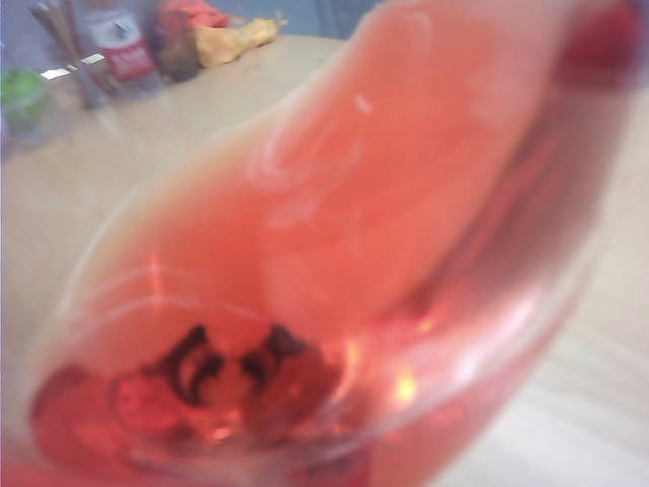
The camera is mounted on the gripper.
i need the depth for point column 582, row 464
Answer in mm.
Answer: Roughly 212 mm
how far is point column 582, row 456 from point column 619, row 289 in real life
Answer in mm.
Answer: Roughly 116 mm
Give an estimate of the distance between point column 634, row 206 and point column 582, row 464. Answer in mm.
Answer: Roughly 213 mm
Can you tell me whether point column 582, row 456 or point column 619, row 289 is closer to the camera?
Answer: Point column 582, row 456
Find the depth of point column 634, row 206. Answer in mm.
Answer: Roughly 342 mm
